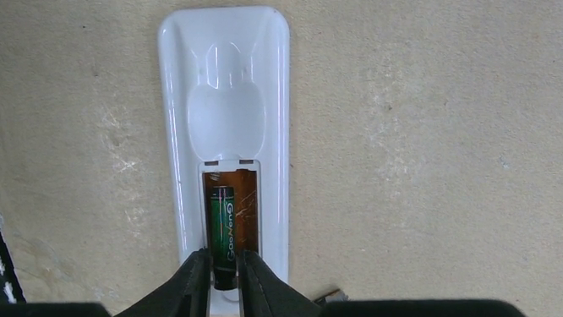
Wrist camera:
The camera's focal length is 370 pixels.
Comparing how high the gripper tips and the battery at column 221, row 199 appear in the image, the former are lower.
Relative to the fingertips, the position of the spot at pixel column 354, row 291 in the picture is lower.
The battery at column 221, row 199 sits 1.9 centimeters from the gripper's fingertips.
